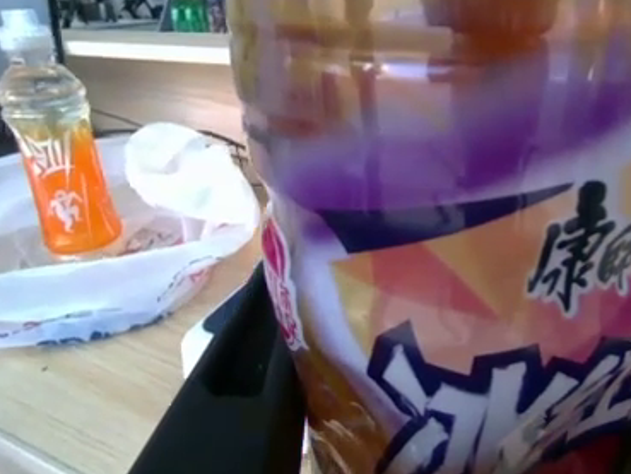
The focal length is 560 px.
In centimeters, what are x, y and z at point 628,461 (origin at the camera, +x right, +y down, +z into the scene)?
(4.5, 3.3, 7.6)

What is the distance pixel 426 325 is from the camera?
0.214 ft

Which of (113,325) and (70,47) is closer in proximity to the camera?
(113,325)

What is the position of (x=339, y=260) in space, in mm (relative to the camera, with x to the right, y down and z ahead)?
(3, 3, 67)

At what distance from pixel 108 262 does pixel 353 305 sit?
43.7 cm

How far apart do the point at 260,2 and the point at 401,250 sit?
1.21 inches

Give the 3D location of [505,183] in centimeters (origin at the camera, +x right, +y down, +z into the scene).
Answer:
(2.0, -0.6, 5.7)

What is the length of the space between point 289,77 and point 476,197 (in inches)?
0.93

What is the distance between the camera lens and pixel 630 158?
5.6 cm

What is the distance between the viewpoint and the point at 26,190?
63.6 centimetres

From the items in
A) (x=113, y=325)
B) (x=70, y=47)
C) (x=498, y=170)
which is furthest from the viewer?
(x=70, y=47)

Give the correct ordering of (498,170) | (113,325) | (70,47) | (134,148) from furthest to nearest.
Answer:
(70,47) > (134,148) > (113,325) > (498,170)

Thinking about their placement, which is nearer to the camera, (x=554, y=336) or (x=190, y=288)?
(x=554, y=336)

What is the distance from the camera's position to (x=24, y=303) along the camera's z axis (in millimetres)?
464

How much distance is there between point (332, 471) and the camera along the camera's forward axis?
0.092 metres

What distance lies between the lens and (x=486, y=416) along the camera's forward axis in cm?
6.9

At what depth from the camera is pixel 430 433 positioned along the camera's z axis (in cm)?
7.2

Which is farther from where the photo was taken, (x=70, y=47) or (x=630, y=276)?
(x=70, y=47)

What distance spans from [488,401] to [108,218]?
22.34 inches

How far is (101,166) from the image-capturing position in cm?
59.3

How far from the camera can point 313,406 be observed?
8.6 cm

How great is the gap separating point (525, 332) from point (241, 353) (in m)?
0.048

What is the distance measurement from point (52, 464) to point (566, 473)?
36.8 cm
